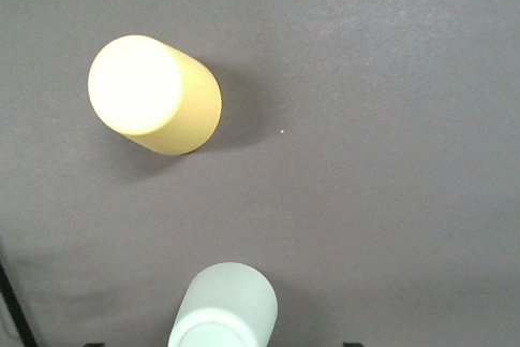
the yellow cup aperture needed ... 5.8 cm.
